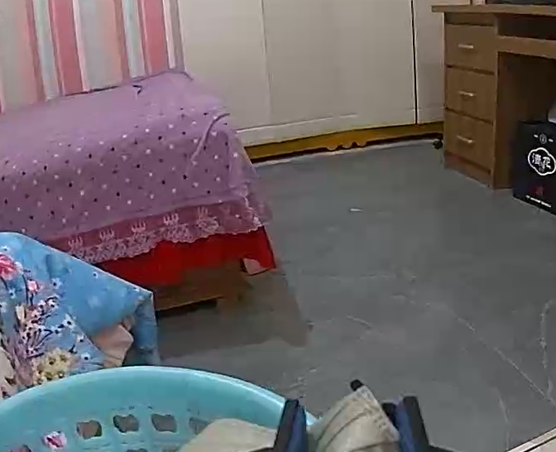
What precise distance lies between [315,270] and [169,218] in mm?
509

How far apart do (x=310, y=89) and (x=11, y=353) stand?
2314 mm

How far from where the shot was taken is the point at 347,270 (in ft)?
4.66

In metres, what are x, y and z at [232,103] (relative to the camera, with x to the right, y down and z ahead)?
(-0.228, -0.600, 2.445)

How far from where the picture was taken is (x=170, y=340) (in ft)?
3.87

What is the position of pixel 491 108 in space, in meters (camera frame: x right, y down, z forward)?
(0.807, -0.469, 1.811)

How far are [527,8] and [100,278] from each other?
1.60 m

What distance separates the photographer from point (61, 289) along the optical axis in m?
0.51

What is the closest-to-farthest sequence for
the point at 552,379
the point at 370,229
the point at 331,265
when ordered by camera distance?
the point at 552,379 < the point at 331,265 < the point at 370,229

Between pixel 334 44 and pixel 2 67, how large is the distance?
1919mm

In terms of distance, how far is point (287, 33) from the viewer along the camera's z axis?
2395 millimetres

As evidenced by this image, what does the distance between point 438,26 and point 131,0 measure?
1.73 metres

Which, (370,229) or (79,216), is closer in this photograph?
(79,216)

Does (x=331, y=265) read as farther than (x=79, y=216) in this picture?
Yes

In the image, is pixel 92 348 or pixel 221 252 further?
pixel 221 252

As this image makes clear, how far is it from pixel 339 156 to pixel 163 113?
1518 mm

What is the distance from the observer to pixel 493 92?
1784mm

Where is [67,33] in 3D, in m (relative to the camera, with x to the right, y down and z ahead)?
(-1.247, -1.132, 2.655)

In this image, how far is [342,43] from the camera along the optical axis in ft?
8.12

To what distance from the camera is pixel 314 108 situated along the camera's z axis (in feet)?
8.40

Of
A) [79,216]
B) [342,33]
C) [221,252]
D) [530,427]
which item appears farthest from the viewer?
[342,33]

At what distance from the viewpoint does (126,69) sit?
9.251ft

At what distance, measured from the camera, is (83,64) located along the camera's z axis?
8.996ft
